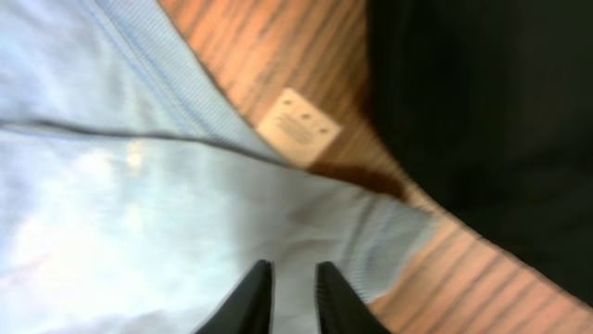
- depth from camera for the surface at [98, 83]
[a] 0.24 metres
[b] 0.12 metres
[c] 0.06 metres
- b
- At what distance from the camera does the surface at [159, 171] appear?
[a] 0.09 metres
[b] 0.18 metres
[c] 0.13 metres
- c
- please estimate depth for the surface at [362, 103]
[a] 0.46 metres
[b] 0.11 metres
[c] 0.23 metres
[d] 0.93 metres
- b
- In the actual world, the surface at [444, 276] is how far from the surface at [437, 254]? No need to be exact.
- 0.01 metres.
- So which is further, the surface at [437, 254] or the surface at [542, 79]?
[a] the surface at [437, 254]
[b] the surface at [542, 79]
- a
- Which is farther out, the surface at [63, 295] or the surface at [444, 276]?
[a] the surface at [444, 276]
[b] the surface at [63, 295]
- b
